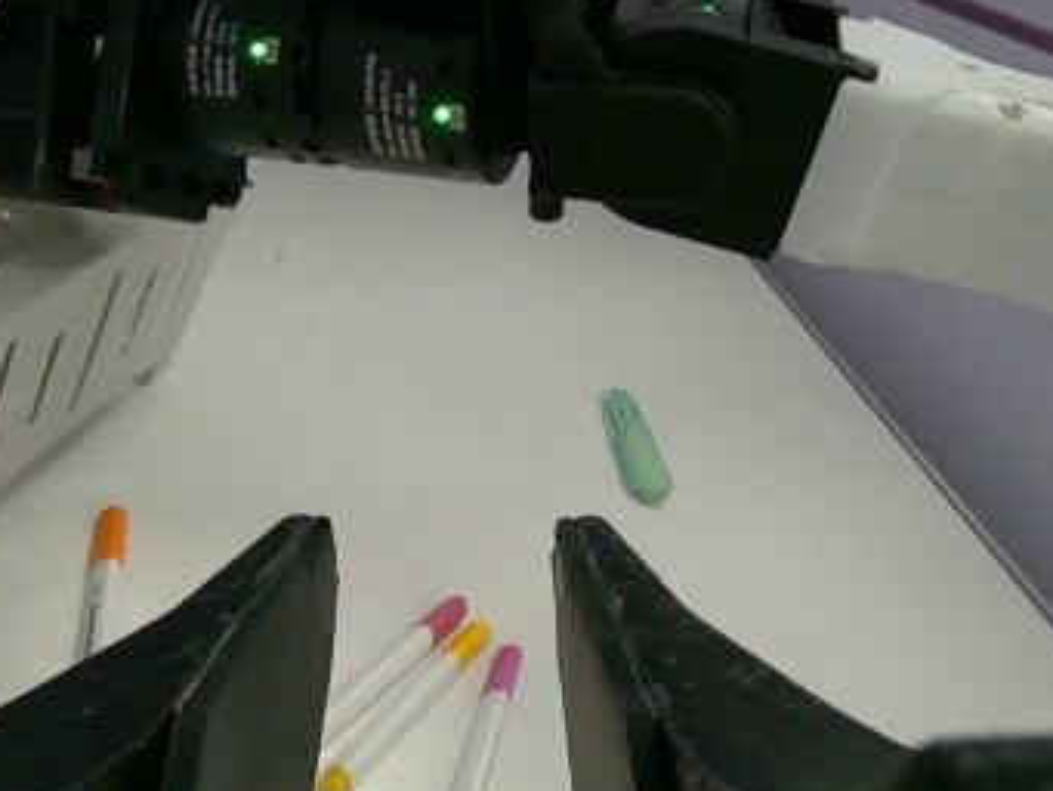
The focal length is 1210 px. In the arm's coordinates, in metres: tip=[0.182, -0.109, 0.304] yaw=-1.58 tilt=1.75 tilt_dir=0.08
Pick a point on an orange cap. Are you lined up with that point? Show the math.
Orange cap: at (112, 526)
Where the gripper would land, going straight down: below the picture
Offset right in the picture ~ -0.022 m
Offset up in the picture ~ 0.249 m
Picture right, in the arm's axes = (cos(yaw), sin(yaw)) = (cos(-1.58), sin(-1.58)) = (-0.009, -1.000)
Picture up, in the arm's axes = (-sin(yaw), cos(yaw)) = (1.000, -0.009)
Move = offset right * picture right + offset up * picture up = -0.022 * (-0.009, -1.000) + 0.249 * (1.000, -0.009) = (0.249, 0.020) m
Goal = tip + move = (0.182, -0.109) + (0.249, 0.020) = (0.431, -0.089) m
Length of the move = sqrt(0.249**2 + 0.020**2) = 0.250 m
Lined up (within 0.02 m)? 0.250 >= 0.02, so no
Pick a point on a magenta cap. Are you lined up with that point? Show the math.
Magenta cap: at (501, 672)
Where the gripper would land, going straight down: below the picture
Offset right in the picture ~ 0.160 m
Offset up in the picture ~ 0.239 m
Picture right, in the arm's axes = (cos(yaw), sin(yaw)) = (cos(-1.58), sin(-1.58)) = (-0.009, -1.000)
Picture up, in the arm's axes = (-sin(yaw), cos(yaw)) = (1.000, -0.009)
Move = offset right * picture right + offset up * picture up = 0.160 * (-0.009, -1.000) + 0.239 * (1.000, -0.009) = (0.238, -0.162) m
Goal = tip + move = (0.182, -0.109) + (0.238, -0.162) = (0.420, -0.271) m
Length of the move = sqrt(0.238**2 + (-0.162)**2) = 0.288 m
Lined up (within 0.02 m)? 0.288 >= 0.02, so no
